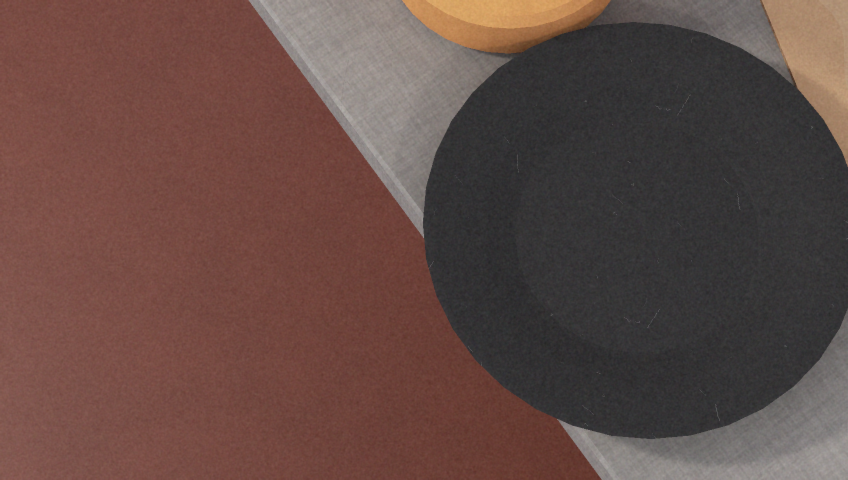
1. I want to know how far the plate at pixel (640, 230) is from pixel (509, 290).
They're about 6.5 cm apart.
2. How far do you reckon pixel (766, 322) is from pixel (789, 417)?
Approximately 4.2 cm.
3. How far is the plate at pixel (640, 230) from where the picture was taken?
It's 72.7 cm away.
4. camera to pixel (766, 322) distance pls
About 70.8 cm from the camera.
5. Need depth of pixel (786, 138) from the camera.
Its depth is about 72.8 cm.
6. Tell me the distance between the camera and pixel (702, 365).
It's about 70.4 cm away.
